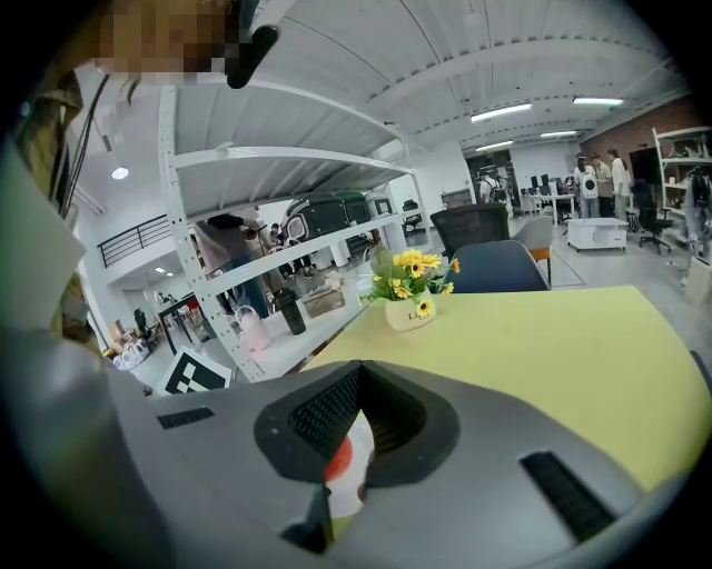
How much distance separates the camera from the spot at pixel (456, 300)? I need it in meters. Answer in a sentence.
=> The camera is separated from the spot at pixel (456, 300) by 0.425m.
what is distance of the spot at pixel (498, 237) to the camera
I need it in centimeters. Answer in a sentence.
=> From the viewpoint of this photo, the spot at pixel (498, 237) is 80.5cm away.
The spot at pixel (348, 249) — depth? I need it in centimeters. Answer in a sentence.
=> The z-distance from the camera to the spot at pixel (348, 249) is 448.4cm.
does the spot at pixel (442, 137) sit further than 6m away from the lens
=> No.
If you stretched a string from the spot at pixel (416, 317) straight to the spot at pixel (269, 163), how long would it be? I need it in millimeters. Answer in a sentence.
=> distance from the spot at pixel (416, 317) to the spot at pixel (269, 163) is roughly 875mm
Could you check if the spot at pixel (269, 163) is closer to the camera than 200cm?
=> Yes.
